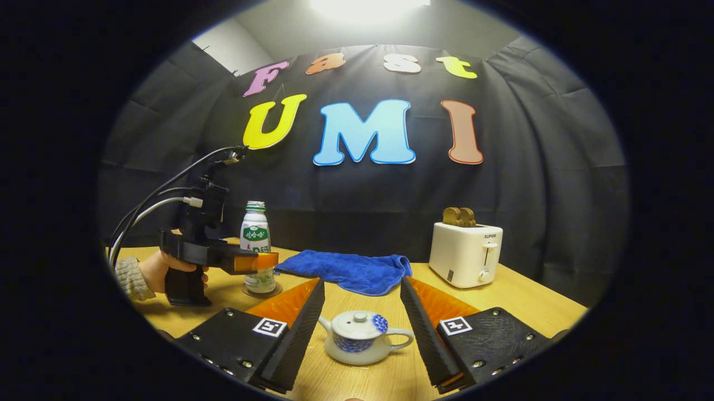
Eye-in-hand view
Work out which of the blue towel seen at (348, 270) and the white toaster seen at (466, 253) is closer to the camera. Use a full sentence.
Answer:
From the camera's viewpoint, the closer of the blue towel seen at (348, 270) and the white toaster seen at (466, 253) is the white toaster.
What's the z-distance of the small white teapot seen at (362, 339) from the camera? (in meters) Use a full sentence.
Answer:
The small white teapot seen at (362, 339) appears at a camera distance of 0.125 meters.
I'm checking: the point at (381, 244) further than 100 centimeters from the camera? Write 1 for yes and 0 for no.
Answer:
0
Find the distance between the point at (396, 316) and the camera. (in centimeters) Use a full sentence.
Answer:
Measured from the camera, the point at (396, 316) is 25.2 centimeters away.
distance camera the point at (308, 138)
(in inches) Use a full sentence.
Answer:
Measured from the camera, the point at (308, 138) is 25.7 inches away.
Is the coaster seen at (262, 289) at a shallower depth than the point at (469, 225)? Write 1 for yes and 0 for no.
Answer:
1
